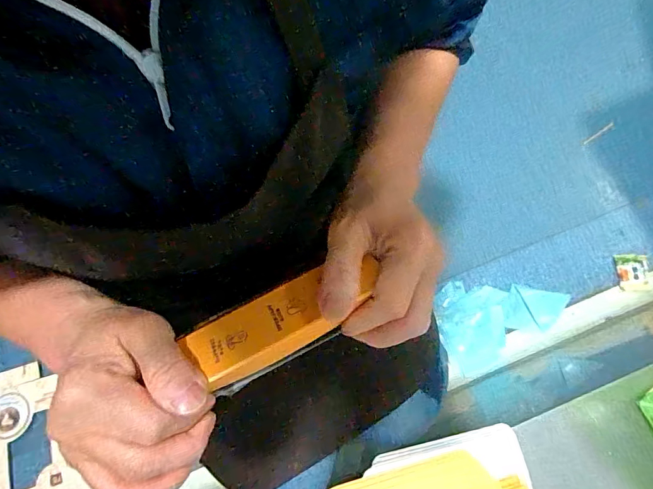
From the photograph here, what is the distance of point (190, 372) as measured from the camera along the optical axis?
0.21m

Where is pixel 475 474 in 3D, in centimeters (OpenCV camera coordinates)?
(14.9, 23.0, 39.2)

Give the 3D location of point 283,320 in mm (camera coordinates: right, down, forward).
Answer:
(-24, 43, 229)

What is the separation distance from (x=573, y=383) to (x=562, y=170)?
0.46 m

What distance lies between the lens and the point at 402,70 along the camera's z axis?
30.6cm

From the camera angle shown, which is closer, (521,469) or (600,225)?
(521,469)

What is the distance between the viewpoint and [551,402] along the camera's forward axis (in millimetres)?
743

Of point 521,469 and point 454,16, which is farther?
point 521,469

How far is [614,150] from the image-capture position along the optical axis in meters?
0.90

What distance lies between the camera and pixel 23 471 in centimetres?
76.1

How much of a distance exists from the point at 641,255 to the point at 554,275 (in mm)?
192

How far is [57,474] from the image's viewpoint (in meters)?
0.78

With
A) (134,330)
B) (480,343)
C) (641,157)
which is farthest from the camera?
(641,157)

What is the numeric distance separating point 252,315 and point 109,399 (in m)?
0.08

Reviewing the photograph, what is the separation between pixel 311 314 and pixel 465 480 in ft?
0.96

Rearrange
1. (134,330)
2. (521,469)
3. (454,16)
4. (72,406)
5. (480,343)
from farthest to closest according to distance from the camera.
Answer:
(480,343) → (521,469) → (454,16) → (134,330) → (72,406)

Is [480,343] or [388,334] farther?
[480,343]

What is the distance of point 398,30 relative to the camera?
0.30 m

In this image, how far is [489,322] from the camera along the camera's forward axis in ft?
2.65

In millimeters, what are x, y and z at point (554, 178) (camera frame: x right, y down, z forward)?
(517, -149, 883)

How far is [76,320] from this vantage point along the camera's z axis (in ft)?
0.83

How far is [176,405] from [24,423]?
32.98 inches

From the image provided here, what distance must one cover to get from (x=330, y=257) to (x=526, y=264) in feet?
2.47
